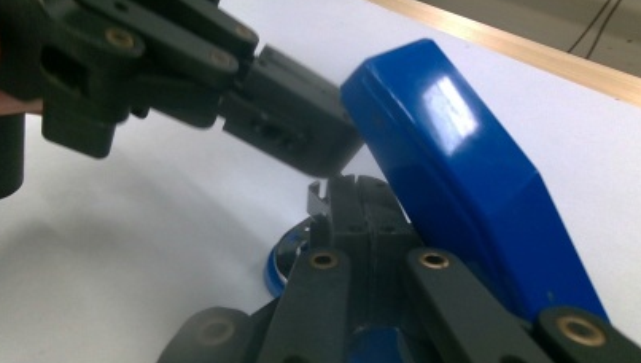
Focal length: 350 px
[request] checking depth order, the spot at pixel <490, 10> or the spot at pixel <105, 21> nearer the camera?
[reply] The closer one is the spot at pixel <105, 21>.
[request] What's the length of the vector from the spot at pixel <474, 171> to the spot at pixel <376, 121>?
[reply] Around 1.0 inches, point to point.
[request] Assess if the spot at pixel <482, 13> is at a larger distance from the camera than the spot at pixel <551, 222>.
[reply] Yes
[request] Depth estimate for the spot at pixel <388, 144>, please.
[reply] I'd say 3.0 inches.
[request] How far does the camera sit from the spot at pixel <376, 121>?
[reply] Roughly 3.1 inches.
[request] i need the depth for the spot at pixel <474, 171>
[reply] Roughly 2.5 inches.
